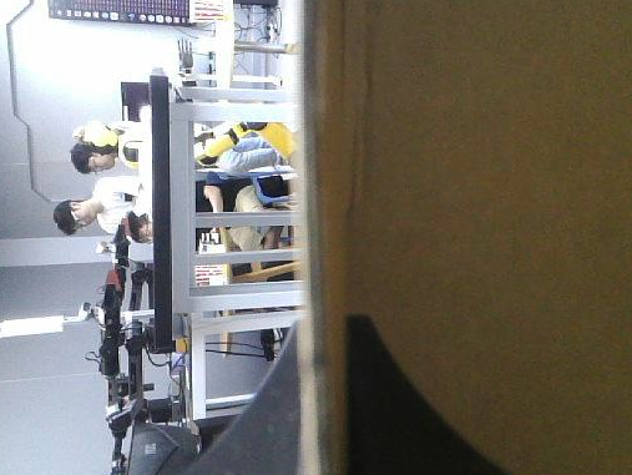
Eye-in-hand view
From the lens, the point at (74, 187) is about 5.8 m away.
The range from the camera to the point at (258, 140) is 3.6 m.
Looking through the camera, the point at (45, 172) is about 5.7 m away.
From the viewpoint of this photo, the point at (85, 277) is 5.6 m away.
The depth of the point at (5, 464) is 3.7 m.
The z-distance from the camera to the point at (18, 201) is 5.8 m.
Seen from the camera, the point at (76, 379) lies at a depth of 4.3 m.
The actual distance between the point at (74, 187) and the point at (45, 172) is close to 0.3 m.
